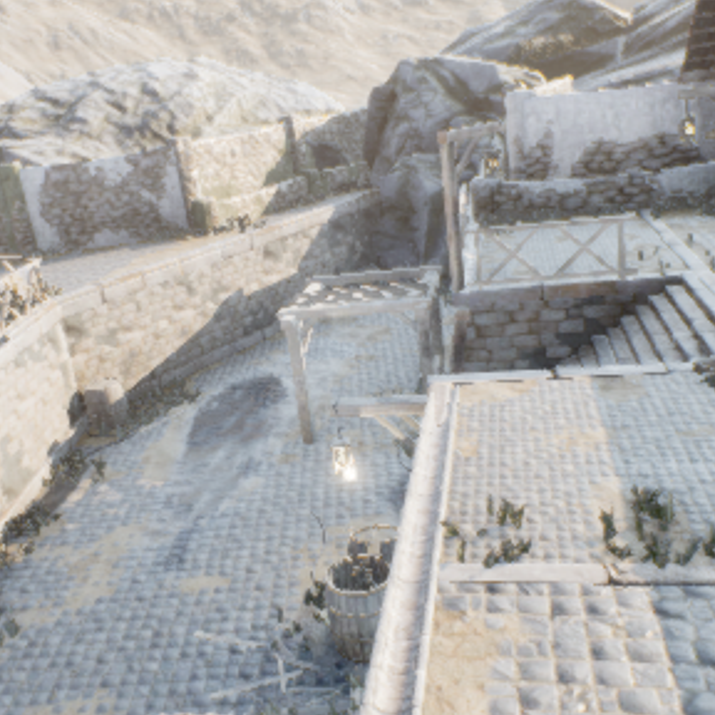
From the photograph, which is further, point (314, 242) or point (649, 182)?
point (314, 242)

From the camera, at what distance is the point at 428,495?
8235mm

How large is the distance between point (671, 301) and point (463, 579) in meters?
9.27

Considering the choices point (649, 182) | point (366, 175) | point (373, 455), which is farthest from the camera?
point (366, 175)

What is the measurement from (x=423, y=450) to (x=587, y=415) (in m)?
2.10

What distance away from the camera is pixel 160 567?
1350 cm

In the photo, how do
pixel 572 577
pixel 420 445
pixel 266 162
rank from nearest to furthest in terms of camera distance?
pixel 572 577 < pixel 420 445 < pixel 266 162

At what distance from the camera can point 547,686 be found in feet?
18.3

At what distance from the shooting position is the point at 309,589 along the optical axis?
11940mm

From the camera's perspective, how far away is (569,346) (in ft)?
51.5

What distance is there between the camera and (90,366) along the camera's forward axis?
20326mm

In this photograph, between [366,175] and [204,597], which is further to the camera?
[366,175]

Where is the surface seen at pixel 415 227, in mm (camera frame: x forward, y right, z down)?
(29137, 1965, -4661)

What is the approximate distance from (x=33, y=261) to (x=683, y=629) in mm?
16813

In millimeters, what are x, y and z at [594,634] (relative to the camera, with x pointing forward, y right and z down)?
(6039, 1727, 2064)

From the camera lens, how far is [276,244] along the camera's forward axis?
1026 inches

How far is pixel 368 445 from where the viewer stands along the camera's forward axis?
56.6 ft

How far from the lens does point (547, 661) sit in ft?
19.0

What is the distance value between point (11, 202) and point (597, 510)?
24.8m

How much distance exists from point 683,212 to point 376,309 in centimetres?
863

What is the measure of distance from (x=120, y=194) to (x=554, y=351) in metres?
17.3

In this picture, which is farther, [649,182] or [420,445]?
[649,182]

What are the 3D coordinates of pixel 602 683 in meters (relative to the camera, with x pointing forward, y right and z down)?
(5.56, 1.64, 2.24)
